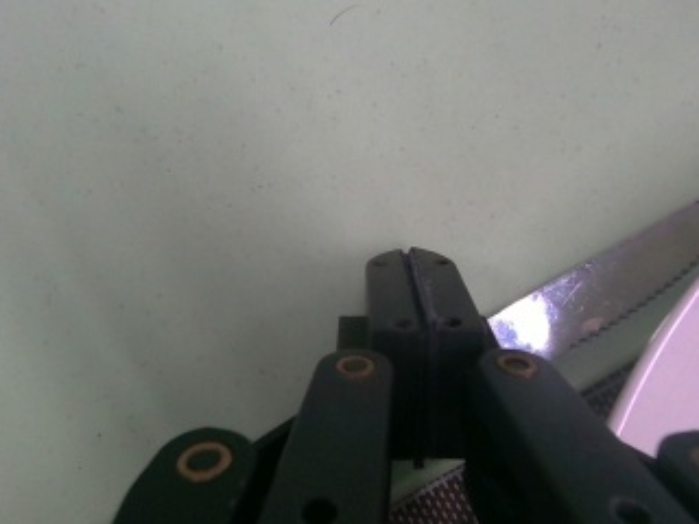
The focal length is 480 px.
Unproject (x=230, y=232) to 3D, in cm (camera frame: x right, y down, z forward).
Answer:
(-2.8, -0.7, 11.4)

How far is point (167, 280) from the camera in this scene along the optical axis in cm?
11.5

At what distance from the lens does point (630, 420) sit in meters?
0.077

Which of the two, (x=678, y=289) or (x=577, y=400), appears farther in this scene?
(x=678, y=289)

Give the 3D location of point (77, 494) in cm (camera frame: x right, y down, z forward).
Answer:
(-6.6, 5.7, 11.6)

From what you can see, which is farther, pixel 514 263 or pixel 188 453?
pixel 514 263

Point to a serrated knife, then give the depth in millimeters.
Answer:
[632, 280], 108 millimeters

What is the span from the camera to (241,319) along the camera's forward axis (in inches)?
4.47

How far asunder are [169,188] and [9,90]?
0.156ft

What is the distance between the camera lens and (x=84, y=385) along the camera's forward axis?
0.381 ft

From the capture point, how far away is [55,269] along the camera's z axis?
0.117 metres

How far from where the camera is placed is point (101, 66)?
0.384 ft

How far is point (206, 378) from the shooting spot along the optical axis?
11.4 centimetres

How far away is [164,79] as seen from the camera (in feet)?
0.381

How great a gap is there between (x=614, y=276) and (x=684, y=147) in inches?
1.36

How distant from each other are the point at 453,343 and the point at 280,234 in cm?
5.4

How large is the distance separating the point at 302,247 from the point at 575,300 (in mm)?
65
